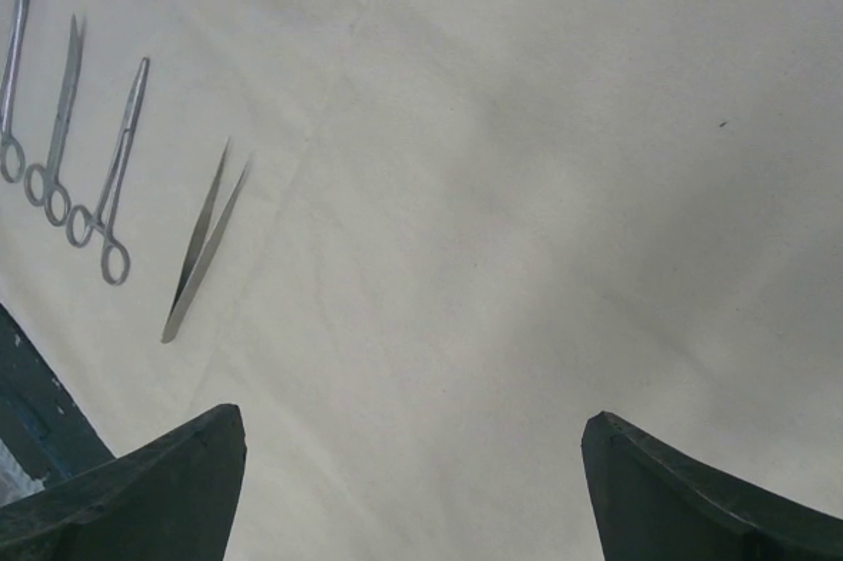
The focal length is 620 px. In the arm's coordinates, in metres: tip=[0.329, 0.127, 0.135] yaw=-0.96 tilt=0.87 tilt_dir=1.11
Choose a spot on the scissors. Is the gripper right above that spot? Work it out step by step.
Scissors: at (96, 220)
Going straight down, the gripper lands at: (560, 357)
Gap right in the picture ≈ -0.308 m
Gap up in the picture ≈ 0.066 m
Picture right, in the arm's axes = (cos(yaw), sin(yaw)) = (cos(-0.96), sin(-0.96)) = (0.574, -0.819)
Picture up, in the arm's axes = (-sin(yaw), cos(yaw)) = (0.819, 0.574)
Move = gap right × picture right + gap up × picture up = -0.308 × (0.574, -0.819) + 0.066 × (0.819, 0.574) = (-0.123, 0.290) m
New position = tip + move = (0.329, 0.127) + (-0.123, 0.290) = (0.206, 0.417) m
Length of the move = √((-0.123)² + 0.290²) = 0.315 m
Lined up (within 0.02 m)? 0.315 ≥ 0.02, so no
